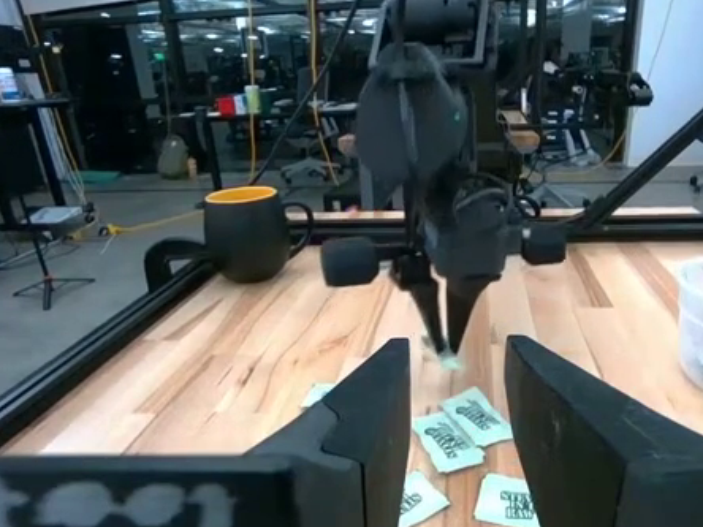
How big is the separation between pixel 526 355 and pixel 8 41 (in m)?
4.68

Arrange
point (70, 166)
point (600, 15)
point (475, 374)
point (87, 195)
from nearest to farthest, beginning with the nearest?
1. point (475, 374)
2. point (600, 15)
3. point (70, 166)
4. point (87, 195)

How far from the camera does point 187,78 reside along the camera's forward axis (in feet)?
14.30

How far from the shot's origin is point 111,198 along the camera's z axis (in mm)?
4635

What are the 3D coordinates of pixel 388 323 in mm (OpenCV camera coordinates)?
(39, 62, 526)

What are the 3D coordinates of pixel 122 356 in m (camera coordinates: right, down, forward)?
(-0.215, 0.089, 0.515)

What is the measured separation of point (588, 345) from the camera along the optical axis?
17.49 inches

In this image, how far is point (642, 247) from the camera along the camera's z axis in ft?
2.17

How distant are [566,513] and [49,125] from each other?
4420 millimetres

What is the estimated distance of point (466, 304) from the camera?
39.6 cm

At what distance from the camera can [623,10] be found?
9.595ft

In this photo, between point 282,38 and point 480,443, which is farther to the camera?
point 282,38

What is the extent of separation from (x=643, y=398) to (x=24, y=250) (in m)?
4.14

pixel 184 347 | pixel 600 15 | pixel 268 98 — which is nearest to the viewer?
pixel 184 347

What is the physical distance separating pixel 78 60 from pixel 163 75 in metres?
0.71

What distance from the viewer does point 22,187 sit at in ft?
12.42

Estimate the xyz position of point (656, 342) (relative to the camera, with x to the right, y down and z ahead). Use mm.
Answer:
(277, 72, 434)

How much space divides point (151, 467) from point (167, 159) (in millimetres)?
4961

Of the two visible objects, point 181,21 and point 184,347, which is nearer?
point 184,347

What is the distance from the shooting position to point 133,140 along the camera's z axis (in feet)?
15.28

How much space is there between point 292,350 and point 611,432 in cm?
44.4

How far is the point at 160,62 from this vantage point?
14.393ft
